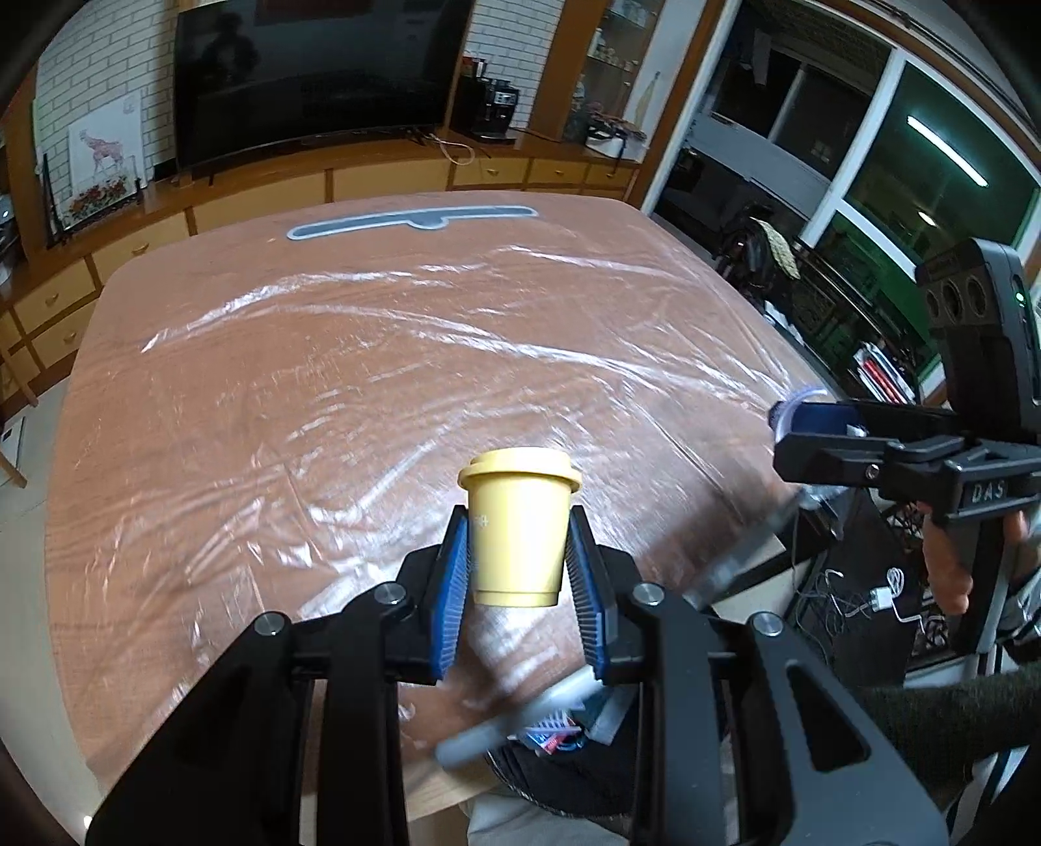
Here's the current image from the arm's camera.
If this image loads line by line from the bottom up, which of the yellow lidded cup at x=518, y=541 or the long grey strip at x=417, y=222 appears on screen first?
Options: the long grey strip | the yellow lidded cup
the yellow lidded cup
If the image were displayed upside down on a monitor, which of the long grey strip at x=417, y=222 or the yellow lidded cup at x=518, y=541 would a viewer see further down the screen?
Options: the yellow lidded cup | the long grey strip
the long grey strip
